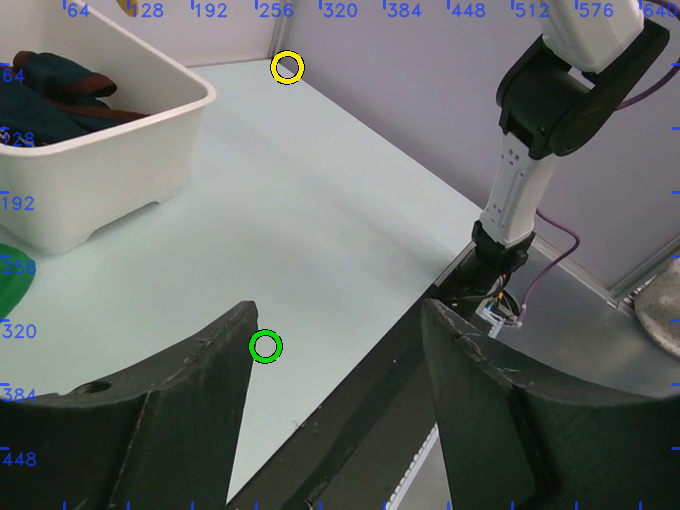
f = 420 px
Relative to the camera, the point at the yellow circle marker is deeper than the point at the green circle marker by 0.638 m.
